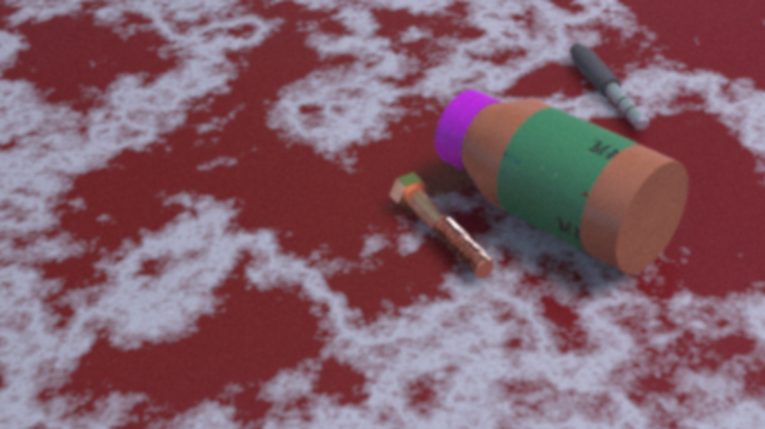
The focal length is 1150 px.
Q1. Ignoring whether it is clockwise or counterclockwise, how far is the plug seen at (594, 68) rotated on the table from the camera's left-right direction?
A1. Approximately 74°.

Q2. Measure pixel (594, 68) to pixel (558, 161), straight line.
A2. Approximately 11.3 centimeters.

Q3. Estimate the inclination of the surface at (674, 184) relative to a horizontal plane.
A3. Approximately 90°.

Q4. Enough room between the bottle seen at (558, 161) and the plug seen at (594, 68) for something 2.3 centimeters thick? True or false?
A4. True.

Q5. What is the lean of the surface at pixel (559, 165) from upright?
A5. Approximately 51°.

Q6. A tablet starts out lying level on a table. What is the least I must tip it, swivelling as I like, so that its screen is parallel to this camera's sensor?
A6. Approximately 52°.

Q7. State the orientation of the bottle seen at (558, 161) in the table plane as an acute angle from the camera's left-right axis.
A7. Approximately 46°.

